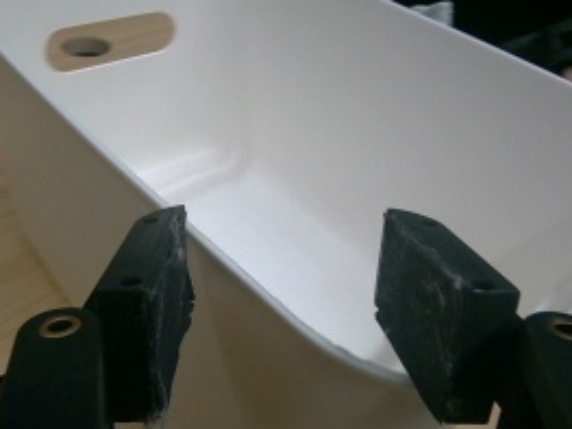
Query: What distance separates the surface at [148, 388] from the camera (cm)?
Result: 7.1 centimeters
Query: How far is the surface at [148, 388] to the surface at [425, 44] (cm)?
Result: 23.7 centimeters
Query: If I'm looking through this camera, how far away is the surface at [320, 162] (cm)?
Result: 31.5 centimeters
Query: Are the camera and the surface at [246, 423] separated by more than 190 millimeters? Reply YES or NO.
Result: NO
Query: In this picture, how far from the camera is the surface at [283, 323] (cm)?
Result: 9.0 centimeters
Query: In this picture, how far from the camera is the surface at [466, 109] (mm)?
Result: 251 millimeters
